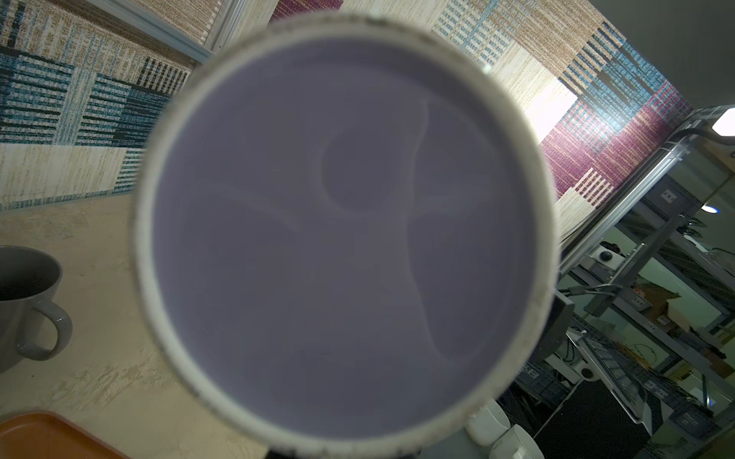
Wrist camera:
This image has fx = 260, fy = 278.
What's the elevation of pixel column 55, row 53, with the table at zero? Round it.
about 26 cm
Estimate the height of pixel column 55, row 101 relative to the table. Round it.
about 18 cm
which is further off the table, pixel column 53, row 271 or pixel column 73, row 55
pixel column 73, row 55
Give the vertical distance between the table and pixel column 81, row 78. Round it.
about 23 cm
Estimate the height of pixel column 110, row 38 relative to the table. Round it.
about 31 cm
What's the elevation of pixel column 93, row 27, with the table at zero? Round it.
about 32 cm
